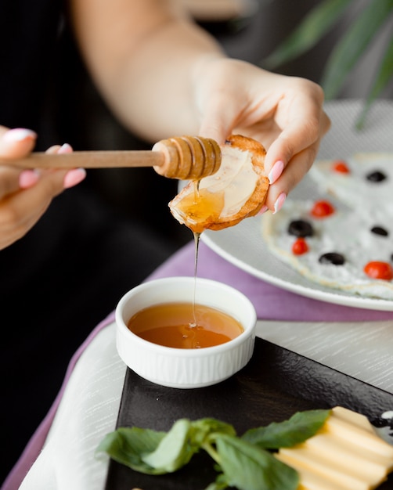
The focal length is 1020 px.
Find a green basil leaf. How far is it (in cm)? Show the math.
Location: (287, 430)
Opposite edges: (243, 440), (329, 414)
Span in the image = √((329 − 243)² + (440 − 414)²) = 90 px
Physical span ≈ 4.9 cm
Depth = focal length × physical span / span in the image = 1020 × 4.9 / 90 = 55.5 cm
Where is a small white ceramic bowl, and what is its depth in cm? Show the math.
Location: (185, 358)
Opposite edges: (117, 333), (254, 335)
Span in the image = √((254 − 117)² + (335 − 333)²) = 137 px
Physical span ≈ 8.1 cm
Depth = focal length × physical span / span in the image = 1020 × 8.1 / 137 = 60.3 cm
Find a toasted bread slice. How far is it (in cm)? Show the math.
Location: (225, 189)
Opposite edges: (186, 225), (265, 150)
Span in the image = √((265 − 186)² + (225 − 150)²) = 109 px
Physical span ≈ 7.3 cm
Depth = focal length × physical span / span in the image = 1020 × 7.3 / 109 = 68.3 cm
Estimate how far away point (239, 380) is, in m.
0.62
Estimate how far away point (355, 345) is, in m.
0.69
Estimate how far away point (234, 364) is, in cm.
60.9
